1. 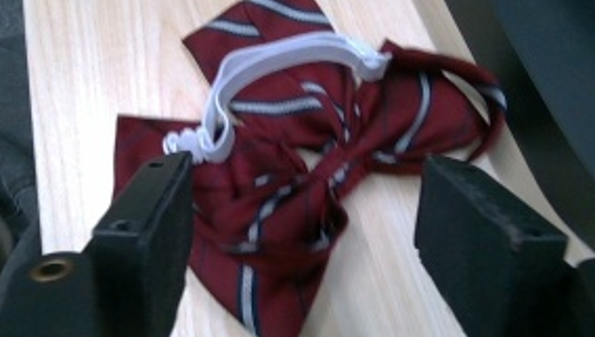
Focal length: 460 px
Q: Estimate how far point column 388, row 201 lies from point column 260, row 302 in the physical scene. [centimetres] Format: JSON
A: {"answer_cm": 6.3}
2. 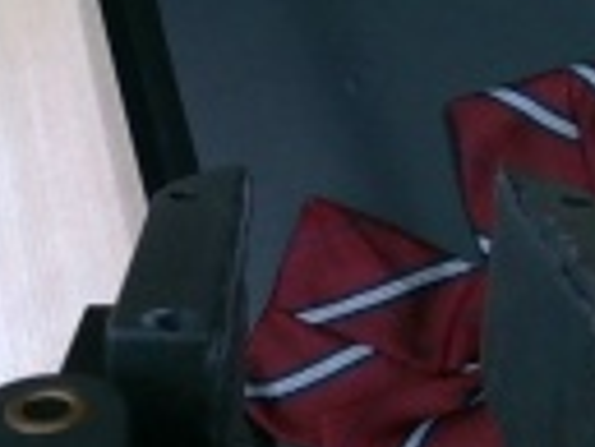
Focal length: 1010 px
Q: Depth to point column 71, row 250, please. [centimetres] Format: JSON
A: {"answer_cm": 27.8}
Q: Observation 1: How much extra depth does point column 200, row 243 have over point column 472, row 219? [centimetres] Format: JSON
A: {"answer_cm": 8.2}
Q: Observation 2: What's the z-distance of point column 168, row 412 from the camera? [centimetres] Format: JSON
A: {"answer_cm": 7.4}
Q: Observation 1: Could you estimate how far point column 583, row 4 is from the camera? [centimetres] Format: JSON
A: {"answer_cm": 21.0}
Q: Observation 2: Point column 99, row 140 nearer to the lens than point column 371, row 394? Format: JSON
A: {"answer": false}
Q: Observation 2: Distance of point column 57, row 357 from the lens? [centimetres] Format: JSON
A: {"answer_cm": 26.8}
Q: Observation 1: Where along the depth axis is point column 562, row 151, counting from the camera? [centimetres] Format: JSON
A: {"answer_cm": 17.1}
